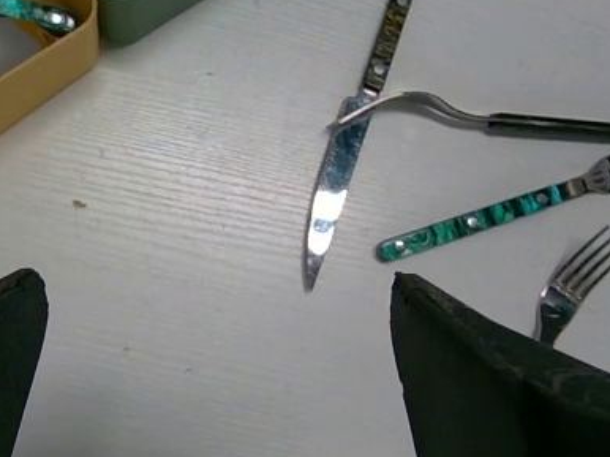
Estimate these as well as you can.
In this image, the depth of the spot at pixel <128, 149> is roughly 0.325 metres.
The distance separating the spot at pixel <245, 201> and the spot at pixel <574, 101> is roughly 0.218 metres.
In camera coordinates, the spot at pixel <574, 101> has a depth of 0.401 metres.
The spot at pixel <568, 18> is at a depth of 0.407 metres.
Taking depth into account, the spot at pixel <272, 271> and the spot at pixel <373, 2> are 0.171 metres apart.
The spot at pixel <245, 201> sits 0.339 metres from the camera.
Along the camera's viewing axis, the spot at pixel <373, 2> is 0.372 metres out.
